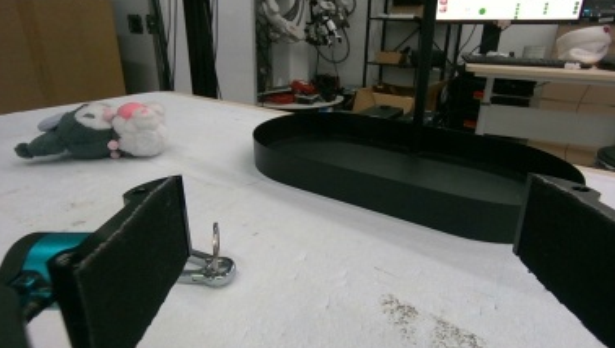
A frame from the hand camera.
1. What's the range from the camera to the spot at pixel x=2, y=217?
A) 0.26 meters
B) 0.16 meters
A) 0.26 meters
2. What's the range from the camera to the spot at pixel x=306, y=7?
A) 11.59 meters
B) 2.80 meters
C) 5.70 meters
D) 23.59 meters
B) 2.80 meters
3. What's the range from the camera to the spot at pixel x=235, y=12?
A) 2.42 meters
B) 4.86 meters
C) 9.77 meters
A) 2.42 meters
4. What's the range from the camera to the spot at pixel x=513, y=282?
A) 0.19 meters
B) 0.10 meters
A) 0.19 meters
